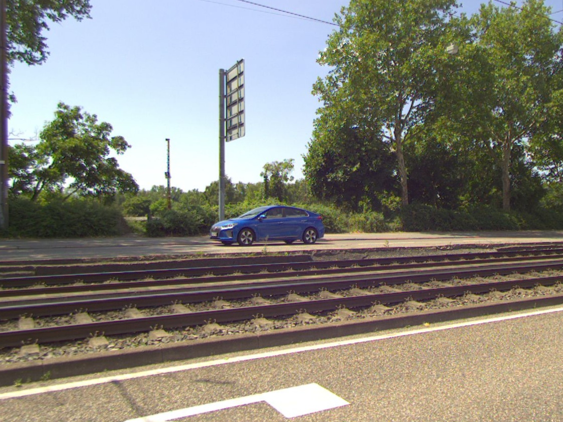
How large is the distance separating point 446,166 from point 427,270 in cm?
2702

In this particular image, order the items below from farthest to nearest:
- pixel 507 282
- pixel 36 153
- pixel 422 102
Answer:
pixel 422 102, pixel 36 153, pixel 507 282

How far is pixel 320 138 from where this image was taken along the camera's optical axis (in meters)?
31.9

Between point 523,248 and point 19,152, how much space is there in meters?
23.4

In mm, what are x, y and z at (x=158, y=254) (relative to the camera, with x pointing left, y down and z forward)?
(2806, 955, 11500)

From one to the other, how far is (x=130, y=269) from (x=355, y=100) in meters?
23.9

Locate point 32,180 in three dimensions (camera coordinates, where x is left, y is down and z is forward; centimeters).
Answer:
(1343, -158, 2755)

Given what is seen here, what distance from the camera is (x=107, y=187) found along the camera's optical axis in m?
28.3

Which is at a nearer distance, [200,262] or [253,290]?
[253,290]

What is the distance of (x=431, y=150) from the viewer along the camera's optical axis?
3409cm

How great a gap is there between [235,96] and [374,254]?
40.8 feet

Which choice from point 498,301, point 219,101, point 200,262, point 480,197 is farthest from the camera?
point 480,197

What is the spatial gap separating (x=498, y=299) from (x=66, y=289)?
646 cm

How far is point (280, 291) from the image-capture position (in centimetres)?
849

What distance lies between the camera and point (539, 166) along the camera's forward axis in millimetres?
41647

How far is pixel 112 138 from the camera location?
29337 millimetres

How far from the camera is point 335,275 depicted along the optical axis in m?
9.86

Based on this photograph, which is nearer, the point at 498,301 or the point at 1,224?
the point at 498,301

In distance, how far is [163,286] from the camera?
8325 mm

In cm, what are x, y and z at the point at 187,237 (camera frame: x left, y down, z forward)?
(360, 98, 1941)

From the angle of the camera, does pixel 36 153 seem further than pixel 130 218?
Yes

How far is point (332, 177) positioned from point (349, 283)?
76.6 ft

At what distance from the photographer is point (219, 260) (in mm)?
11990
